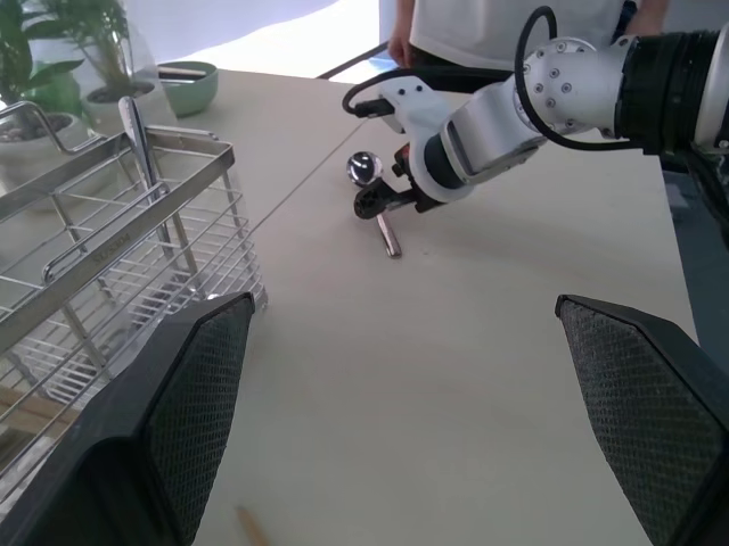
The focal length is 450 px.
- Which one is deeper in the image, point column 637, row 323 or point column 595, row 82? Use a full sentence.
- In this photo, of point column 595, row 82 and point column 637, row 323, the more distant one is point column 595, row 82.
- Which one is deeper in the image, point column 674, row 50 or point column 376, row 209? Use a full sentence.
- In this photo, of point column 376, row 209 and point column 674, row 50, the more distant one is point column 376, row 209.
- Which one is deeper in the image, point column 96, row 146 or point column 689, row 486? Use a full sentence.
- In this photo, of point column 689, row 486 and point column 96, row 146, the more distant one is point column 96, row 146.
